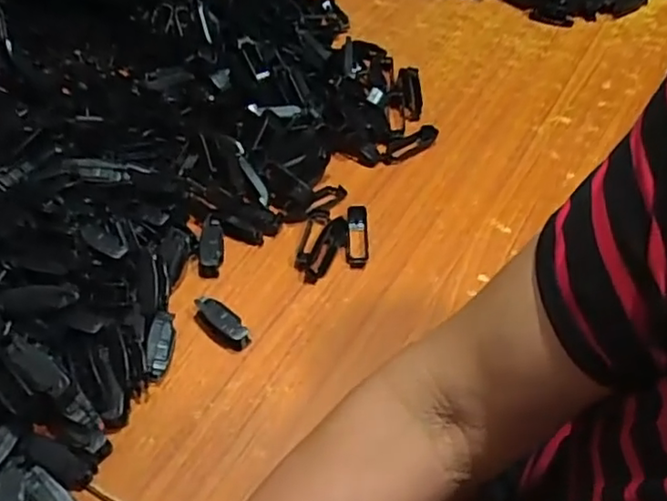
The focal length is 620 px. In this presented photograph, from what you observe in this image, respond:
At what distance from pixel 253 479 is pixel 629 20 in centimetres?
62.1

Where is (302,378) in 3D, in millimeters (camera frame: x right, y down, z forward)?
(-21, 89, 425)

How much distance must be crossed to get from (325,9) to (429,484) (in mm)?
550

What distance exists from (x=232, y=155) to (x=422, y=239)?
17.1 centimetres

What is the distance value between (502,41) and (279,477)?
1.789 ft

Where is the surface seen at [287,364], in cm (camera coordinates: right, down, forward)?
(-3.2, 8.1, 43.2)

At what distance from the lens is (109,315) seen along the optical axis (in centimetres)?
43.0

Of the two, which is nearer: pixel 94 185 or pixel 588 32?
pixel 94 185

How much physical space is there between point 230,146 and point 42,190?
153 millimetres

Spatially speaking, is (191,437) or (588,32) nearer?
(191,437)

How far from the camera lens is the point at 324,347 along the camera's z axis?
0.440 meters

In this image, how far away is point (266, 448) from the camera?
1.295ft

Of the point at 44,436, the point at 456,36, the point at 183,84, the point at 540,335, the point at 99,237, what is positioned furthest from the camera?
the point at 456,36

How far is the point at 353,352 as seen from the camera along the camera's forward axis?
0.437m

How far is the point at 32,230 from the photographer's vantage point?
16.54 inches

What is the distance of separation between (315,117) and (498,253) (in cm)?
19.7

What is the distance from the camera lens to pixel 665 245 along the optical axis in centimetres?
21.0

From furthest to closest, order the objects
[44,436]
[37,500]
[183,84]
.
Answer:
[183,84] → [44,436] → [37,500]

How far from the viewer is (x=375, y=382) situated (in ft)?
0.997

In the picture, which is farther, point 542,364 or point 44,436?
point 44,436

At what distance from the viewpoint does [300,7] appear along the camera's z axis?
26.28 inches

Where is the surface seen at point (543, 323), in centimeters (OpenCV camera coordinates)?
(8.4, 3.0, 24.7)

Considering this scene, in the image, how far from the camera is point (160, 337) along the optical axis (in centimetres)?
42.9
